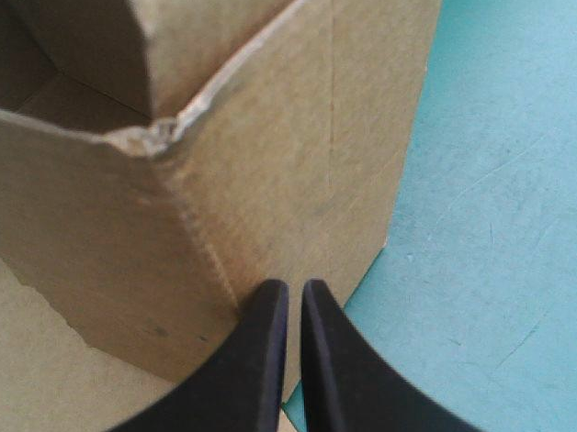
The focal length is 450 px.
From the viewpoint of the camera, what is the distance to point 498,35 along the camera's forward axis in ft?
1.030

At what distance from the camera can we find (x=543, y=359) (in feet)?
0.743

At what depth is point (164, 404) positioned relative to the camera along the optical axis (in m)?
0.067

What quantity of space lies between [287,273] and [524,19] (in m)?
0.290

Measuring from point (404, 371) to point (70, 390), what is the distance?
0.174 m

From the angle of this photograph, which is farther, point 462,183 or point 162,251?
point 462,183

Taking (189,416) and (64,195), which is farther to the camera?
(64,195)

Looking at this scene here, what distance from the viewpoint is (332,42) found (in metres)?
0.097

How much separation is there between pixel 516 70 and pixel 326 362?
0.950 feet

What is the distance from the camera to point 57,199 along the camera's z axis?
99 mm

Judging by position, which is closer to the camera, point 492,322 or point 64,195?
point 64,195

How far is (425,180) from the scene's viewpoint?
274 mm

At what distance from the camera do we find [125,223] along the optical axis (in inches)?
3.68

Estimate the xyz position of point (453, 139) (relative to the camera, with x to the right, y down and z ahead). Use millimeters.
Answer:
(103, -48, 283)

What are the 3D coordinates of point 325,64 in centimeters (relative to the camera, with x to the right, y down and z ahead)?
(0.8, -3.3, 9.9)

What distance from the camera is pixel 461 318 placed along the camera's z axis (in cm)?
23.9

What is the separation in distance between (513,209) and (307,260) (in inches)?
6.42
